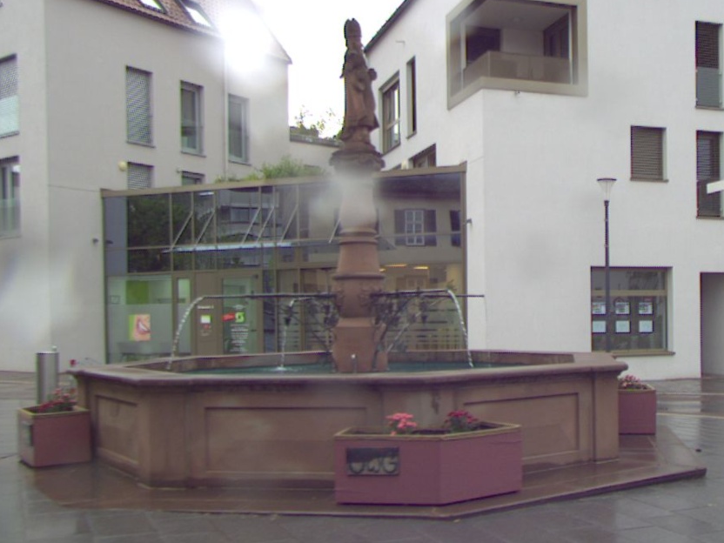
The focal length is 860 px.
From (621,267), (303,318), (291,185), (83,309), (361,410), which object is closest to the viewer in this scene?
(361,410)

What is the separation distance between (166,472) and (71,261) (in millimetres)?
20088

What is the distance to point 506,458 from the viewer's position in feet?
22.1

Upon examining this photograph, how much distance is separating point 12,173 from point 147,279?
16.5 feet

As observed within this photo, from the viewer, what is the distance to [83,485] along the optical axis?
8.95 meters

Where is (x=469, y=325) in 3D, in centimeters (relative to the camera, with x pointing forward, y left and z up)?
(2222, -282, -133)

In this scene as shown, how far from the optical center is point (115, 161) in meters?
27.7

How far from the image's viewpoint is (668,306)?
2281 cm

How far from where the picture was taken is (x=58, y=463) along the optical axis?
29.4 feet

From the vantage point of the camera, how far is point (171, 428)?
755 cm

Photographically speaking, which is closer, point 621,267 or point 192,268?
point 621,267

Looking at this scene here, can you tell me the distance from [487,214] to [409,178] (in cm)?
276

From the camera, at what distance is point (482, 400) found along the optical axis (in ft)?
24.5

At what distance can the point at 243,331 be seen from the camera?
25018 mm

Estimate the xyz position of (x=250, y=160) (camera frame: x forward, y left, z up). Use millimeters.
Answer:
(32022, 3952, 3810)

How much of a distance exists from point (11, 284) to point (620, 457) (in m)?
22.9

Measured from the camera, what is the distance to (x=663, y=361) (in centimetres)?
2235

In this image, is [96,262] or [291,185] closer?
[291,185]

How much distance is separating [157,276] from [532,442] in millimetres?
20182

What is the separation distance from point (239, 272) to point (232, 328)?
1.55m

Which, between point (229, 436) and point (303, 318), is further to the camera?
point (303, 318)

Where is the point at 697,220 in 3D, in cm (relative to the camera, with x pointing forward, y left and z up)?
(2283, -913, 134)

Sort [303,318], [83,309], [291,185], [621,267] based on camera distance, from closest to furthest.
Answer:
[303,318] → [621,267] → [291,185] → [83,309]
